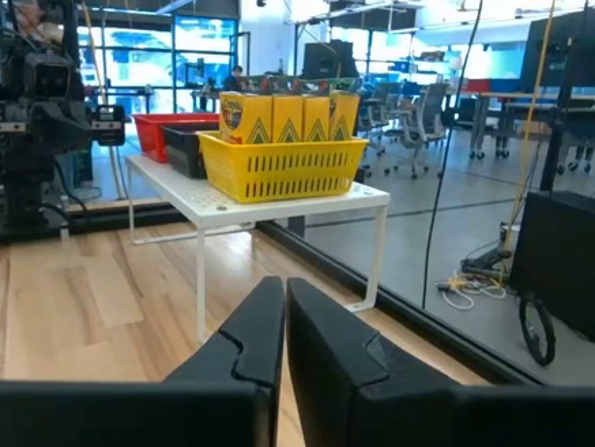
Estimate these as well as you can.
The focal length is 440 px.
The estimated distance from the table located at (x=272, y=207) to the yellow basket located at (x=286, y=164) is 4 cm.
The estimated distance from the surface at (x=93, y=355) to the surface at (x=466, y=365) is 35 cm.
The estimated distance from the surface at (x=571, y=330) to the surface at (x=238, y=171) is 240 cm.
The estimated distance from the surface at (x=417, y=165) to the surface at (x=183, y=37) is 293 cm.
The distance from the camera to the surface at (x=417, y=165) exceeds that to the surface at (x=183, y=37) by 117 cm.
